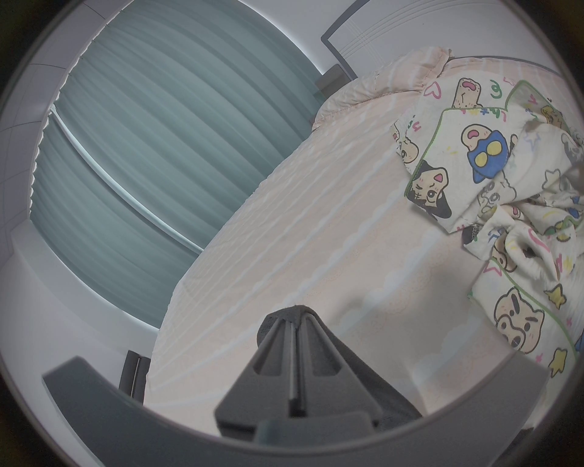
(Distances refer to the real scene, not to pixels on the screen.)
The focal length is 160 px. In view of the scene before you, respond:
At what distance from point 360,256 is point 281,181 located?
50.4 centimetres

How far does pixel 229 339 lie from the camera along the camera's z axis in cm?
24.7

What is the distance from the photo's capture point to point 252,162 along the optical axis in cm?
113.2

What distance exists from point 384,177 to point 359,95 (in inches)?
20.80

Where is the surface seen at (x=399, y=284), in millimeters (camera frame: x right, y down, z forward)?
(101, 47, 126)

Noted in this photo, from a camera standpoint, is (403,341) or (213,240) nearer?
(403,341)

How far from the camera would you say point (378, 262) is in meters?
0.155

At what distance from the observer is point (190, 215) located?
3.811 feet

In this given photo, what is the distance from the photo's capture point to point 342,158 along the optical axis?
1.162ft

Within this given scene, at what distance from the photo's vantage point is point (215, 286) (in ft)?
1.437

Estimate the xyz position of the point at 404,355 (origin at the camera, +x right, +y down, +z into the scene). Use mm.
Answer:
(89, 95, 87)

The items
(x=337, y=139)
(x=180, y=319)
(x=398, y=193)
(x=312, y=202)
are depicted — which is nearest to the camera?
(x=398, y=193)

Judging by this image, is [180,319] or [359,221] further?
[180,319]

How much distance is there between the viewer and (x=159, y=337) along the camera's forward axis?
0.631 meters

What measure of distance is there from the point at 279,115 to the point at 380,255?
4.263 feet

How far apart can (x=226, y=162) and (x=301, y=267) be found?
45.02 inches

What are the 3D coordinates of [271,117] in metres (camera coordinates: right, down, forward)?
(-0.150, -0.888, 1.029)

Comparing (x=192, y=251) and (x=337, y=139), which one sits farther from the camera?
(x=192, y=251)

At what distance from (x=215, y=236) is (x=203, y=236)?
451mm

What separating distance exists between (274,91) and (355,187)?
1.241m

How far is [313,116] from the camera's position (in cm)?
111.9

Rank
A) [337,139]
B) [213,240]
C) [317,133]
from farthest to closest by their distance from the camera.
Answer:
1. [213,240]
2. [317,133]
3. [337,139]

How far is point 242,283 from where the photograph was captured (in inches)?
13.20
